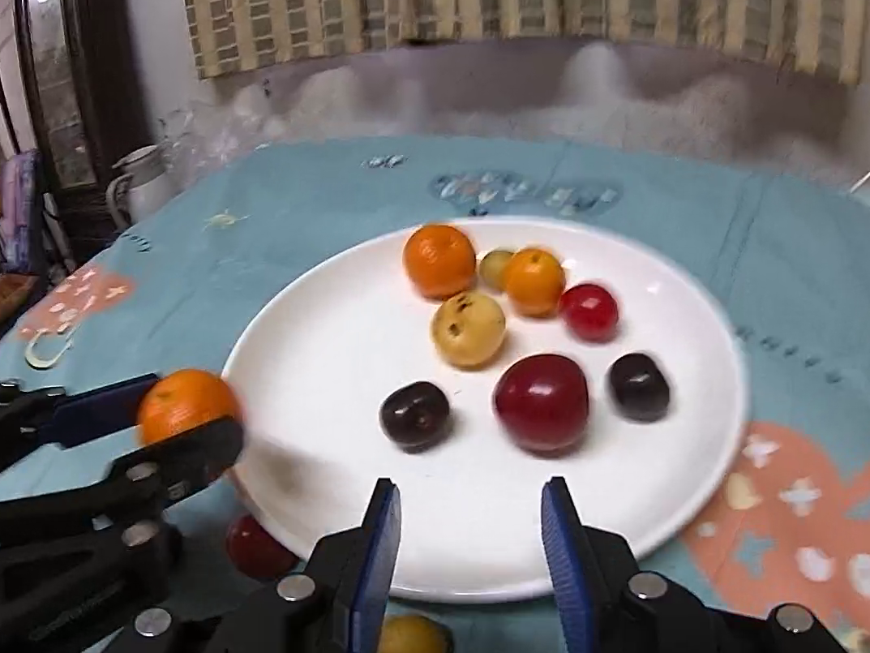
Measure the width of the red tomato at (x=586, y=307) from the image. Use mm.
That'd be about 32 millimetres.
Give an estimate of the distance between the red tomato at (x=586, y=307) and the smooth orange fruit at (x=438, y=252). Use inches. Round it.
The distance is about 4 inches.
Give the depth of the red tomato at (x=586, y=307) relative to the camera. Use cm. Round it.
It's roughly 26 centimetres from the lens.
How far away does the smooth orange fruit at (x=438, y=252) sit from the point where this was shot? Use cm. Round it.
About 29 centimetres from the camera.
